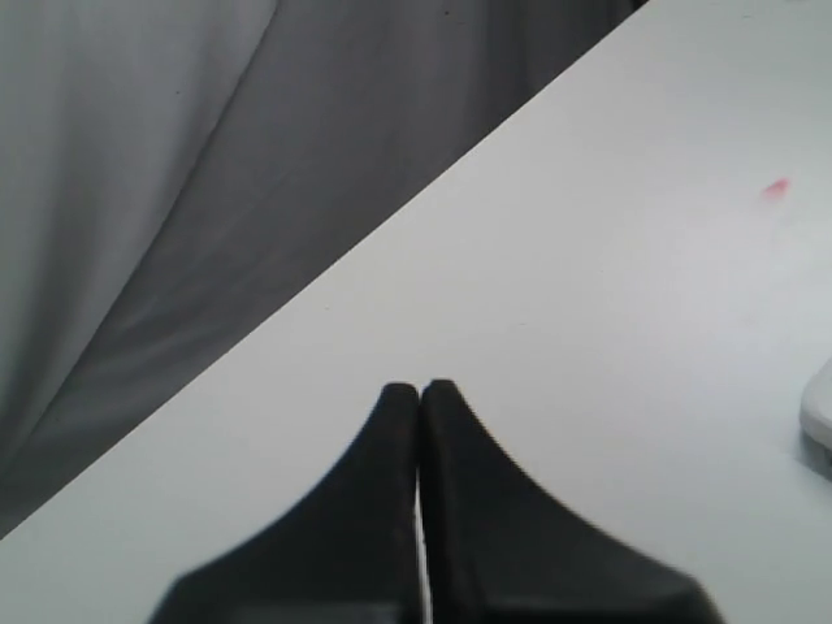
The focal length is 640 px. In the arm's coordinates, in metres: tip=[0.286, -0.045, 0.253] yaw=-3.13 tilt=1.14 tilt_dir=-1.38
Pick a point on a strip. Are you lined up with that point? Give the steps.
Strip: at (819, 402)
Spot straight below the gripper: below the picture
Gap right in the picture ≈ 0.132 m
Gap up in the picture ≈ 0.129 m
Picture right, in the arm's axes = (cos(yaw), sin(yaw)) = (cos(-3.13), sin(-3.13)) = (-1.000, -0.012)
Picture up, in the arm's axes = (-sin(yaw), cos(yaw)) = (0.012, -1.000)
Move = gap right × picture right + gap up × picture up = 0.132 × (-1.000, -0.012) + 0.129 × (0.012, -1.000) = (-0.130, -0.131) m
New position = tip + move = (0.286, -0.045) + (-0.130, -0.131) = (0.156, -0.176) m
Distance to move = √((-0.130)² + (-0.131)²) = 0.185 m
Lined up (within 0.02 m)? 0.185 ≥ 0.02, so no
